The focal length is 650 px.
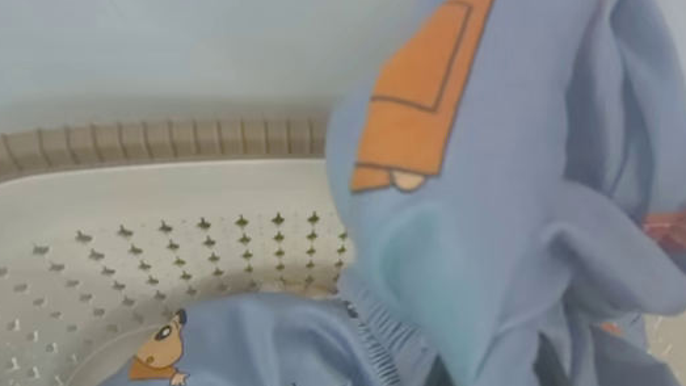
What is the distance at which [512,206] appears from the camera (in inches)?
3.54

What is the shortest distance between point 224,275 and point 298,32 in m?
0.124

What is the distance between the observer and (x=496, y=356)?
0.079 meters

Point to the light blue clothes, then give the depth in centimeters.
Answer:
(516, 171), 9.3 centimeters

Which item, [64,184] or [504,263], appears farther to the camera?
[64,184]

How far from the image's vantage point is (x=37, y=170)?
0.211m

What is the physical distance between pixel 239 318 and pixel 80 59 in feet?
0.389

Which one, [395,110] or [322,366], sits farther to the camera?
[322,366]

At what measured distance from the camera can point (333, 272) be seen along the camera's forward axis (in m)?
0.285

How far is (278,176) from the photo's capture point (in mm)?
226

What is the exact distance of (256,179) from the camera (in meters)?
0.226

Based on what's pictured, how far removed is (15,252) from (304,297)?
0.333ft

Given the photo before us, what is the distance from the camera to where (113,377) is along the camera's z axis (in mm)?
271

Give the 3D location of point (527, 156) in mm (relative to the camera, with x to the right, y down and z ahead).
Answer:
(27, -6, 94)

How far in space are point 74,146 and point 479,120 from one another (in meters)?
0.157

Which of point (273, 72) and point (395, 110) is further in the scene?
point (273, 72)

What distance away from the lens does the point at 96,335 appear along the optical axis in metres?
0.273

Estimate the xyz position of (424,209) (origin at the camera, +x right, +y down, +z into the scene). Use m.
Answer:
(0.011, 0.002, 0.089)
